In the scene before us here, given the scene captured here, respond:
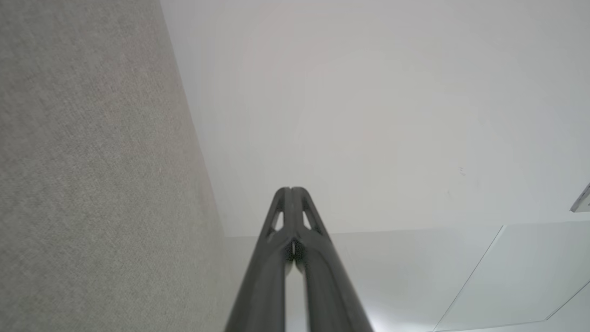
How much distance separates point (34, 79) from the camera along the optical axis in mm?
147

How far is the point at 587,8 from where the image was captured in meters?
0.406

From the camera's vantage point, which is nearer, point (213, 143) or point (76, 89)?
point (76, 89)

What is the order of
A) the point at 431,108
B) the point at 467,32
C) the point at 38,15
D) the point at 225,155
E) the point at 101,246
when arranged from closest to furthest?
the point at 38,15
the point at 101,246
the point at 467,32
the point at 431,108
the point at 225,155

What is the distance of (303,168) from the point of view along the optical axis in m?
0.678

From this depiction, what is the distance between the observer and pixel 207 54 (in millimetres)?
519

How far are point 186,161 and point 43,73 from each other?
0.758 feet

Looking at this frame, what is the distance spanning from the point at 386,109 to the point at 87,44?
0.516 meters

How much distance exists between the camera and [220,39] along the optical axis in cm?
49.8

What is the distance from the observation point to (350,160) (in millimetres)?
653

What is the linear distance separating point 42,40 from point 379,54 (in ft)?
1.605

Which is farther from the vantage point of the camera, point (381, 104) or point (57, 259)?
point (381, 104)

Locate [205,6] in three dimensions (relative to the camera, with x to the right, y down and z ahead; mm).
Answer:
(-162, -290, 464)

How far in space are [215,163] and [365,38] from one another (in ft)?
1.521

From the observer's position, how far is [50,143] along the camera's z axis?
0.518 ft

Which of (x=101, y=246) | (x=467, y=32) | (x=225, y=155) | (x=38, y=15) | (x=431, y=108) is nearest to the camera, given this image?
(x=38, y=15)

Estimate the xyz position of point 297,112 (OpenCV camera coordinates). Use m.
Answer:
(0.007, -0.119, 0.579)

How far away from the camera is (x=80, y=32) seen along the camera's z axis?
0.181 metres

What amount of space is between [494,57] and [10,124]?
641mm

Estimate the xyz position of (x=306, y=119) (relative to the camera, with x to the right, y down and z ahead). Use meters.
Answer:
(0.025, -0.105, 0.590)

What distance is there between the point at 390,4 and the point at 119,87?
0.443 meters

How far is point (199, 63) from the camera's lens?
533mm
